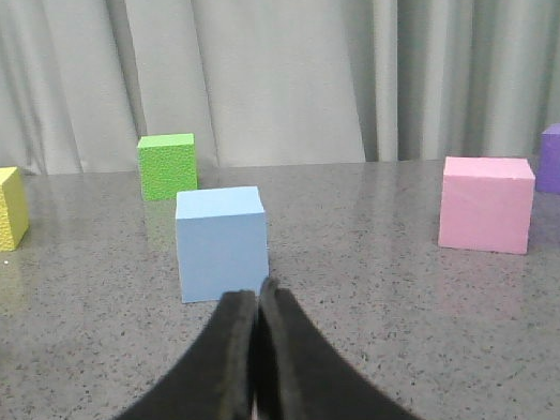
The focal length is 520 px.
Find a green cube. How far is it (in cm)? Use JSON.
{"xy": [165, 155], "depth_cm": 56.3}
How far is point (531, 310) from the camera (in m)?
0.325
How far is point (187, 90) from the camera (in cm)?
66.6
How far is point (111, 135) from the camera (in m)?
0.693
